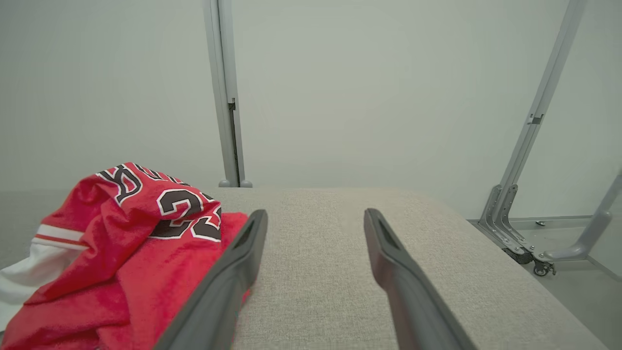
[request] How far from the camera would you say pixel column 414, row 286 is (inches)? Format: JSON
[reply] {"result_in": 2.7}
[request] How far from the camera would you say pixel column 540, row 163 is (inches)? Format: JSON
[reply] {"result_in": 36.2}
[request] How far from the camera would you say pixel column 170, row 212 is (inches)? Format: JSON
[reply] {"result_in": 9.3}
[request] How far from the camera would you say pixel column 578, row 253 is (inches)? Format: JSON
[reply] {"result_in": 30.9}
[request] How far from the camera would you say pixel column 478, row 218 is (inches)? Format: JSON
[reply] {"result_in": 39.6}
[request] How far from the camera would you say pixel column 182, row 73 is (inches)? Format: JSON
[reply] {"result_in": 26.8}
